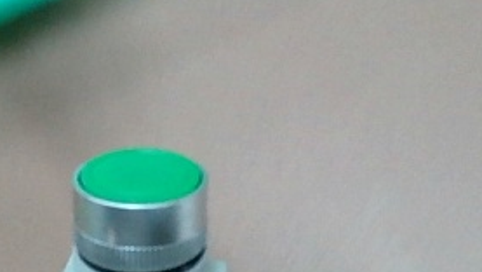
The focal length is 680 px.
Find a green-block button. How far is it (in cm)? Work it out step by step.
Pixel: (136, 175)
Edges: (79, 176), (202, 176)
Apparent size = 202 − 79 = 123 px
True size ≈ 2.4 cm
Depth = focal length × true size ÷ apparent size = 680 × 2.4 ÷ 123 = 13.3 cm
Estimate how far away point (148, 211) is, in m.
0.123
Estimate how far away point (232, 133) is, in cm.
26.9
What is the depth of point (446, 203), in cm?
27.5
